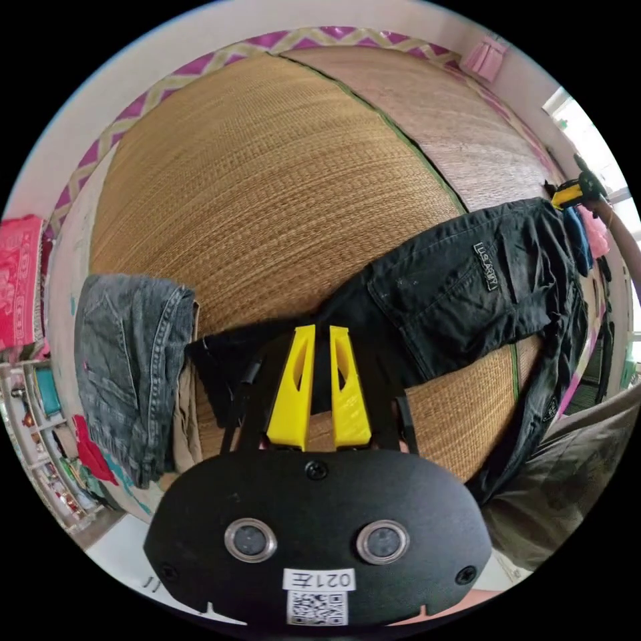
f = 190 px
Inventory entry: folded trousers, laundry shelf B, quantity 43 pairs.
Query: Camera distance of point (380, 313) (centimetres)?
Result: 24.0 cm
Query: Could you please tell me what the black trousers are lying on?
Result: The black trousers are lying on a woven mat.
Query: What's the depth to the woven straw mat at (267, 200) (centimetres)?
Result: 25.3 cm
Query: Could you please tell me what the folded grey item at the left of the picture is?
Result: A pair of jeans.
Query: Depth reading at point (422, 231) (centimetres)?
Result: 24.4 cm
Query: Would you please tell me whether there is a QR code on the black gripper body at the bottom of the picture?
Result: Yes, there is a QR code on the gripper body.
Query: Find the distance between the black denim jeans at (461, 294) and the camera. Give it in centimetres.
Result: 23.2 cm
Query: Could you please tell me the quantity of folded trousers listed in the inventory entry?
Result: The inventory entry lists 43 pairs of folded trousers.
